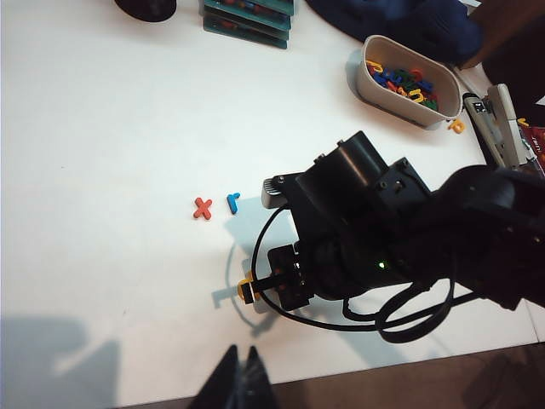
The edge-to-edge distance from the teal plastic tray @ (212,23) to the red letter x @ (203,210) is 26.7 cm.
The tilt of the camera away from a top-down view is 31°.
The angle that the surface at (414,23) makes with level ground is 73°.
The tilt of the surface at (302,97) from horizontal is 0°.
